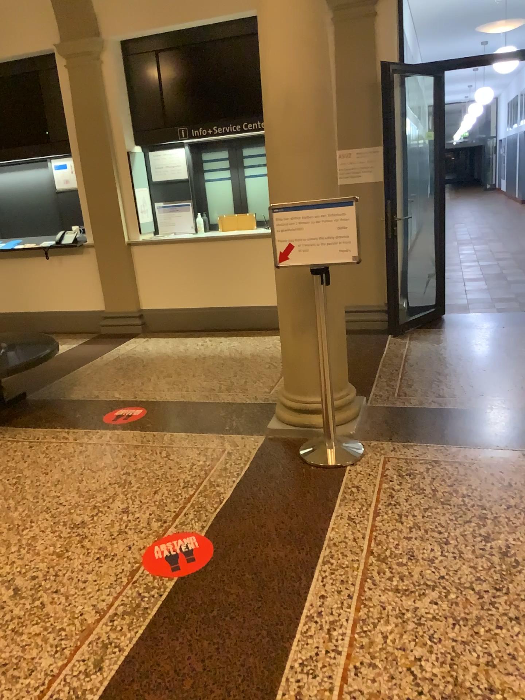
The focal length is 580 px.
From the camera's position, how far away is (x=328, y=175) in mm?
3100

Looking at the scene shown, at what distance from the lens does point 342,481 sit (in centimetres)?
289

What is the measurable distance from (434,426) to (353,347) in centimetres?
163

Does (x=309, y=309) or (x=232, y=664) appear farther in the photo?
(x=309, y=309)

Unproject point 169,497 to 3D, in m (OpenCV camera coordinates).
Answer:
(-0.46, 0.77, 2.89)

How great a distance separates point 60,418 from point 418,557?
8.99ft

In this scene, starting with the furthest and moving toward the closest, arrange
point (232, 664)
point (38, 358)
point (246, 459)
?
point (38, 358) → point (246, 459) → point (232, 664)

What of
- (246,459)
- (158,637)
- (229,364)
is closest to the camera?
(158,637)

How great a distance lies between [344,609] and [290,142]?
2.25 metres

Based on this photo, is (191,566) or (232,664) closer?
(232,664)

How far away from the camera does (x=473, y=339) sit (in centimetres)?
493

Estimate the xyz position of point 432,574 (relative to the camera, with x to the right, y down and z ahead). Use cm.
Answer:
(64, 87, 217)

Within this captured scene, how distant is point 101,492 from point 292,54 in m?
2.45

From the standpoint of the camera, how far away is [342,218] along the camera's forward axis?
2.81 metres

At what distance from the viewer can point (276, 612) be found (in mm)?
2045

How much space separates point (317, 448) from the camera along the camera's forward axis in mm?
3186

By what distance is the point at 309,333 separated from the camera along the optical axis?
3309mm

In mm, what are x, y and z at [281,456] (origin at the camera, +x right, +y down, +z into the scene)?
(112, 632, 3213)

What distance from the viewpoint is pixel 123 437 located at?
144 inches

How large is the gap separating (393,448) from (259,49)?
2.23 meters

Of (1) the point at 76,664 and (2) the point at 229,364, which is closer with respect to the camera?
(1) the point at 76,664

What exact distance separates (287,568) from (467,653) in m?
0.72

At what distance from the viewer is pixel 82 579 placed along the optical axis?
91.5 inches
